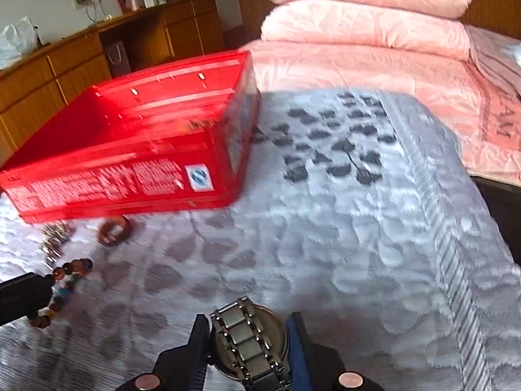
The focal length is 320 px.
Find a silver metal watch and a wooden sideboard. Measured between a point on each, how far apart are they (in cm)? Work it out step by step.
Silver metal watch: pixel (248, 351), depth ≈ 10.9 cm
Wooden sideboard: pixel (7, 106), depth ≈ 109.9 cm
Offset across the image ≈ 137.1 cm
Depth offset = 109.9 - 10.9 = 99.0 cm
Total distance = √(offset across the image² + depth offset²) = √(137.1² + 99.0²) = 169.1 cm
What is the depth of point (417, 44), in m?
0.646
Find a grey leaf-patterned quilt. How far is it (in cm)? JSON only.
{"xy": [359, 224], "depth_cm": 20.4}
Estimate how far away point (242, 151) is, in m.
0.262
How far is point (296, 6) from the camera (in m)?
0.729
